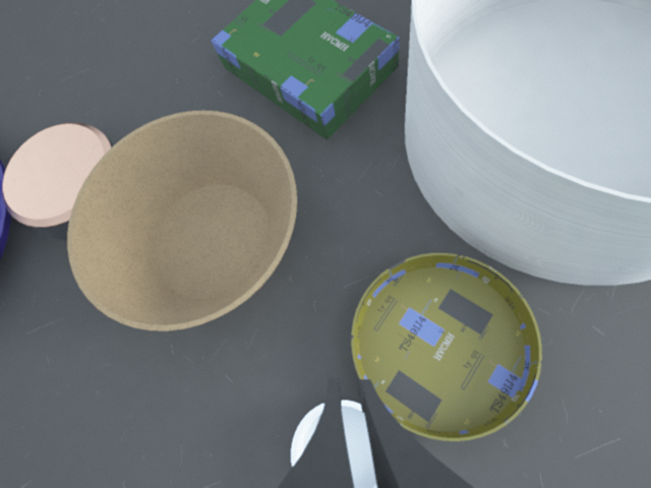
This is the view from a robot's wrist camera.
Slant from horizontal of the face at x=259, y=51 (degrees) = 0
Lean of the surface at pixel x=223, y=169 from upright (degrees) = 32
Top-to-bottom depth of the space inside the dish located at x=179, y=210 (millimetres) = 49
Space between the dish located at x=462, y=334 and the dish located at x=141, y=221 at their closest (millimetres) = 54
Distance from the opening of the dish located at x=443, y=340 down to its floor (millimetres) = 18
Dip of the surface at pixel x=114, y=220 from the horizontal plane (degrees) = 61
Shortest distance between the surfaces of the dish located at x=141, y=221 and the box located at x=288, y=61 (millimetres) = 44
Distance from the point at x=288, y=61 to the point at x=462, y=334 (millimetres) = 226
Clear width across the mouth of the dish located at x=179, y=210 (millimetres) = 139
